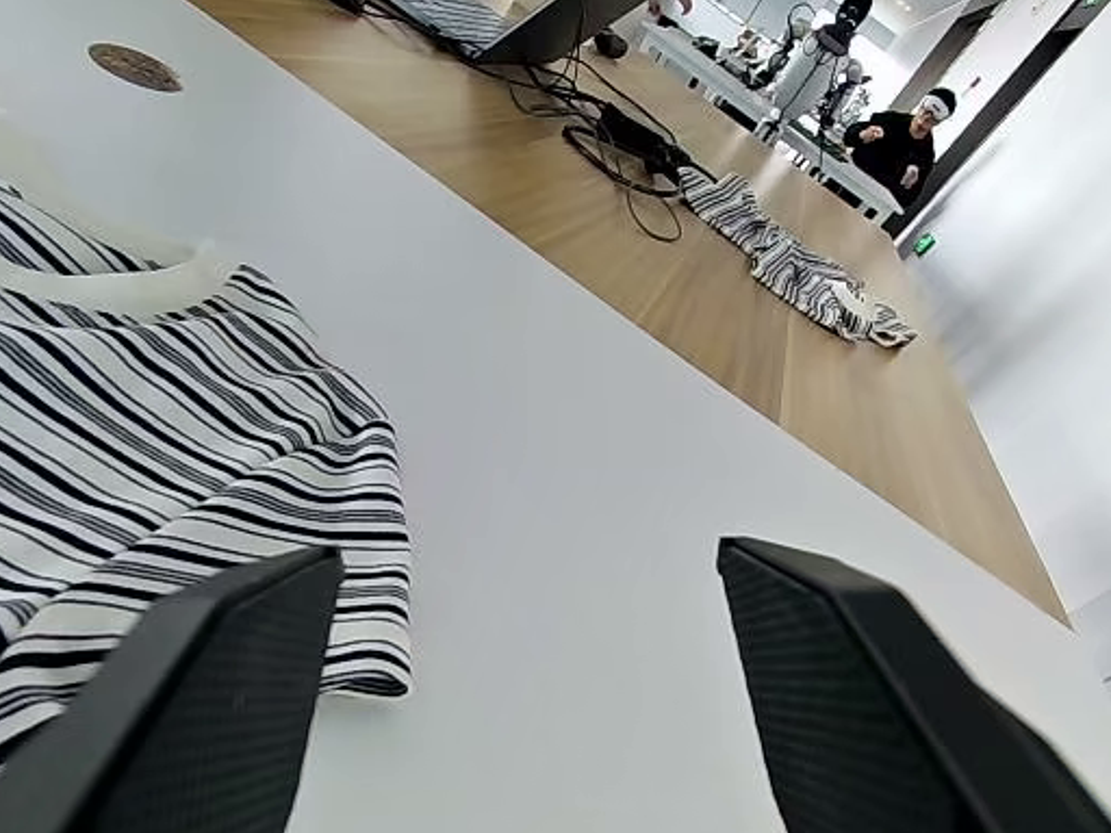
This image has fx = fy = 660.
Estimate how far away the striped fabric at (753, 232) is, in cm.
81.9
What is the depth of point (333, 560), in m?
0.098
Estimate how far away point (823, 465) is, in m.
0.477
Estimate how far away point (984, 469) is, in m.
0.676
